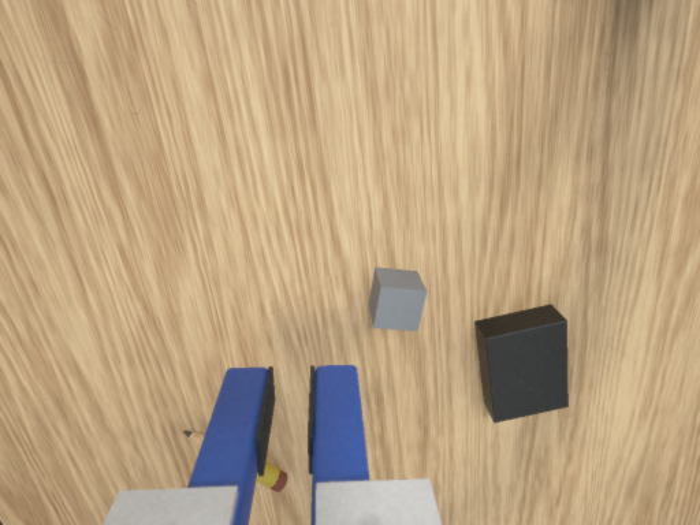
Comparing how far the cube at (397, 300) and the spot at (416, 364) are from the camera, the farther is the spot at (416, 364).
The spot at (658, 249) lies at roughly 345 millimeters from the camera.
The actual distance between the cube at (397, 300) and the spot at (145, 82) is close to 207 millimeters.
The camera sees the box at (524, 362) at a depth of 346 millimeters.
